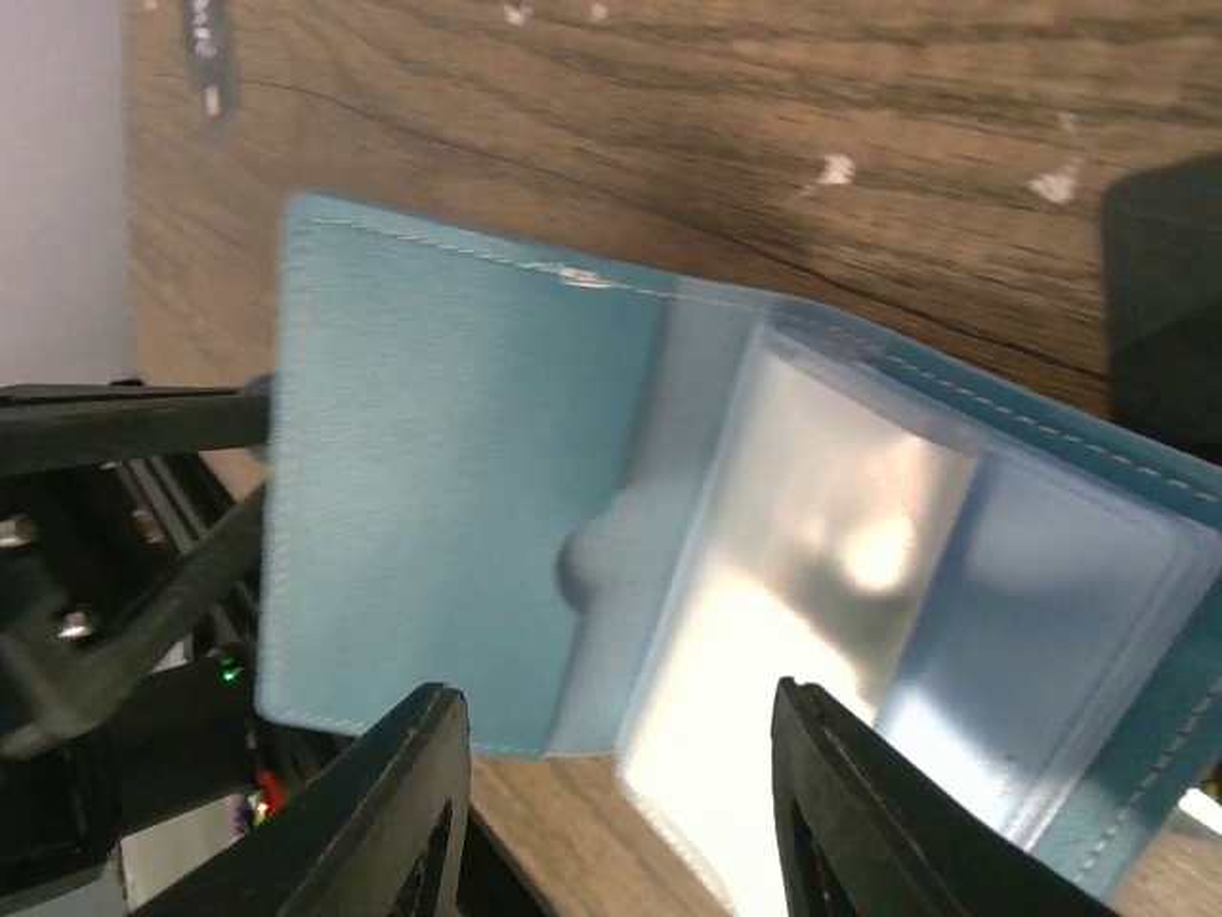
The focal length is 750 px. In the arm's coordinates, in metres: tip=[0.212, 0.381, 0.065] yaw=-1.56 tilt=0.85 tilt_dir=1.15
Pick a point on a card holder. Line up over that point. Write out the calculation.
Card holder: pixel (520, 449)
Spot straight below the gripper: (788, 650)
Gap right in the image ~ -0.034 m
Gap up in the image ~ 0.032 m
Image right, in the arm's axes = (cos(yaw), sin(yaw)) = (cos(-1.56), sin(-1.56)) = (0.011, -1.000)
Image up, in the arm's axes = (-sin(yaw), cos(yaw)) = (1.000, 0.011)
Move = gap right * image right + gap up * image up = -0.034 * (0.011, -1.000) + 0.032 * (1.000, 0.011) = (0.032, 0.034) m
Target = tip + move = (0.212, 0.381) + (0.032, 0.034) = (0.244, 0.415) m
Distance to move = sqrt(0.032**2 + 0.034**2) = 0.047 m
Lined up before moving (within 0.02 m)? 0.047 >= 0.02, so no
